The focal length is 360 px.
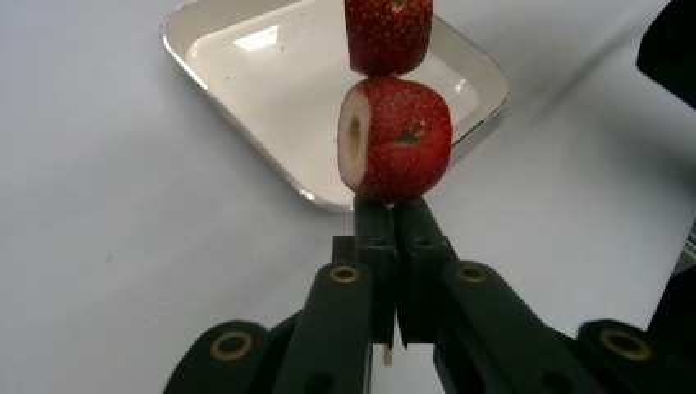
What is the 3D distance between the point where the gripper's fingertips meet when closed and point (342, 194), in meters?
0.06

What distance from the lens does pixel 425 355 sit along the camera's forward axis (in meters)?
0.14

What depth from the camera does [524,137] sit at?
21.4 centimetres

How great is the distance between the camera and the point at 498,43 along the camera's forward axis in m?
0.26

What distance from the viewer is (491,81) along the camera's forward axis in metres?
0.21

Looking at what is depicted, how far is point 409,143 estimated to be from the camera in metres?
0.08

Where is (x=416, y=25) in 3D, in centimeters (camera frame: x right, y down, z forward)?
(1.6, -4.0, 8.3)

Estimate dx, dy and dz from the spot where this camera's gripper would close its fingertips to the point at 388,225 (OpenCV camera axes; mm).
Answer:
(0, 0, -26)

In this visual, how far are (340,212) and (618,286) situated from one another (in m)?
0.14

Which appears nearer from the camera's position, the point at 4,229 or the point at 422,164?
the point at 422,164

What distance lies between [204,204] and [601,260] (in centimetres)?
19.5

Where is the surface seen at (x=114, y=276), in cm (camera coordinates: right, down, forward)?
(-8.8, 3.0, 13.2)

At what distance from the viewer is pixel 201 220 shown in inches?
5.89

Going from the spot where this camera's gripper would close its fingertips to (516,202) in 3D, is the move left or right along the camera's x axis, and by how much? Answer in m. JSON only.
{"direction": "right", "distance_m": 0.079}

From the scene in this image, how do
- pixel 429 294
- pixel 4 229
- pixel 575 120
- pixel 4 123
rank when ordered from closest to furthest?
pixel 429 294 → pixel 4 229 → pixel 4 123 → pixel 575 120

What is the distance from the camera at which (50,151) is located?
0.15m

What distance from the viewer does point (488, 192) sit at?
7.37 inches

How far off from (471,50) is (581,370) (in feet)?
0.69

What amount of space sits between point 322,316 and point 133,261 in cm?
11.0

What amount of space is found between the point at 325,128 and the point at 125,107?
0.316 ft

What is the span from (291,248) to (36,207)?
0.10 meters

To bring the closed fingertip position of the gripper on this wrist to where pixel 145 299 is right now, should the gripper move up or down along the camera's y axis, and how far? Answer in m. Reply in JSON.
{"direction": "down", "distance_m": 0.030}

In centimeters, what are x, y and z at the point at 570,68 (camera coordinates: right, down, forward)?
(16.3, -9.5, 26.0)

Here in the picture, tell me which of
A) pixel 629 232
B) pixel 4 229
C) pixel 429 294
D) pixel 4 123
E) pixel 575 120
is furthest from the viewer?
pixel 575 120

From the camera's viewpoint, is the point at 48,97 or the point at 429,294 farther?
the point at 48,97

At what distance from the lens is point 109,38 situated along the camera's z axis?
188 mm

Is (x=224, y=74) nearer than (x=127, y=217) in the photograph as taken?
No
